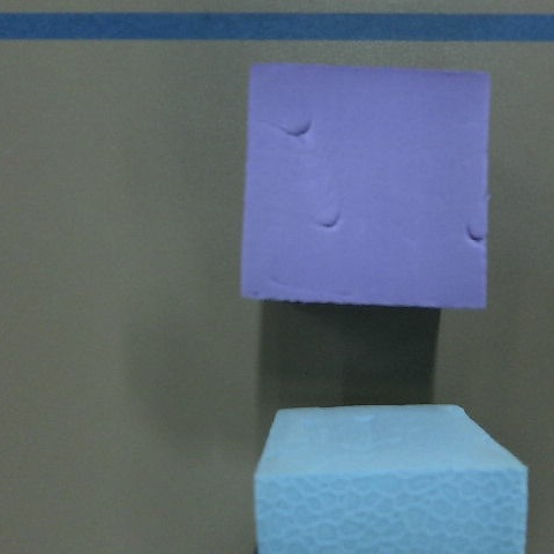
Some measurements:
With columns numbered from the left edge, is the column shift that would bring the blue block at (369, 479) to the centre negative or positive? Answer: Negative.
Pulling the blue block at (369, 479) to centre it in the picture: is the trailing edge its left or right side? Answer: Right.
